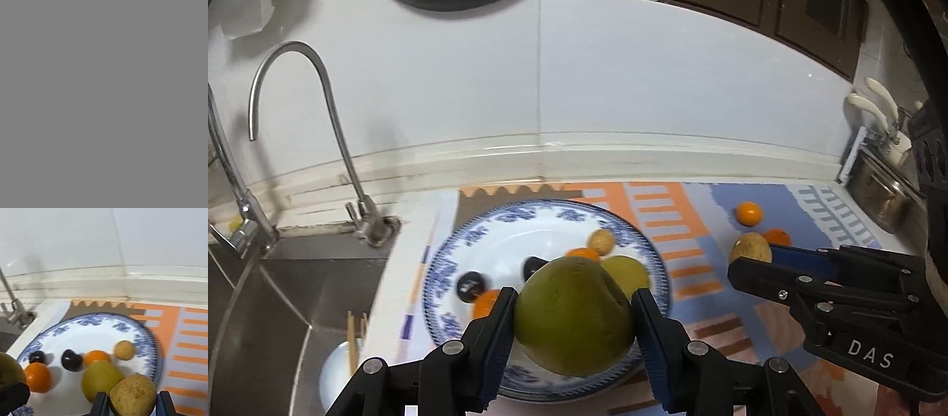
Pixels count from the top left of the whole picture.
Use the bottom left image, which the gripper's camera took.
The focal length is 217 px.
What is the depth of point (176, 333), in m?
0.308
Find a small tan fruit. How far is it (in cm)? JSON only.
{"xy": [124, 349], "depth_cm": 27.5}
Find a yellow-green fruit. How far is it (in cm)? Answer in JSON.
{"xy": [102, 380], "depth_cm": 21.6}
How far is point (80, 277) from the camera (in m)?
0.414
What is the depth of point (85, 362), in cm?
26.8
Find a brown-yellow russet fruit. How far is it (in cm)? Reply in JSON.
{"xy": [133, 398], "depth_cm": 11.1}
